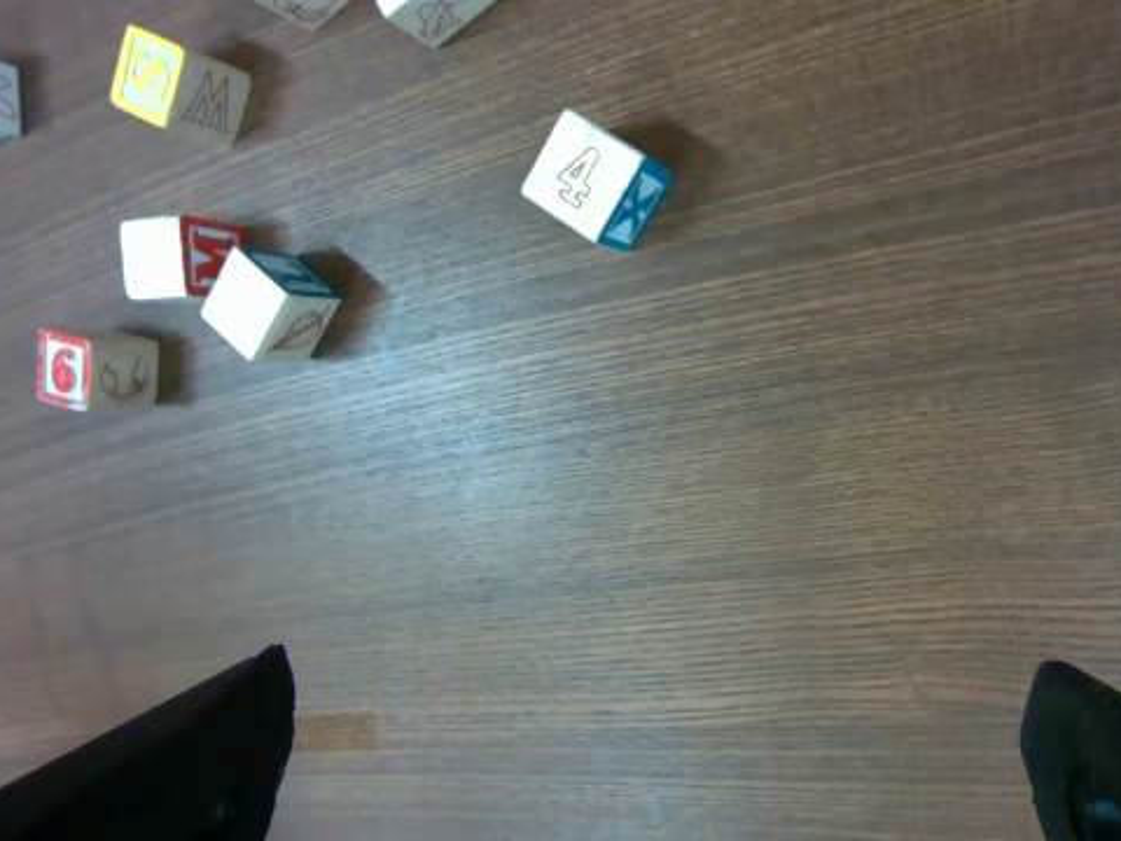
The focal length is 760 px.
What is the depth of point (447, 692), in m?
0.296
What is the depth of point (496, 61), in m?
0.267
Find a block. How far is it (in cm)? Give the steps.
Pixel: (596, 183)
Endpoints: (542, 152), (650, 217)
Size in the image = sqrt((650 - 542)^2 + (217 - 152)^2) = 126 px
True size ≈ 3.9 cm
Distance from the camera = focal length * true size / size in the image = 760 * 3.9 / 126 = 23.5 cm
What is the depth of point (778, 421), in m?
0.248
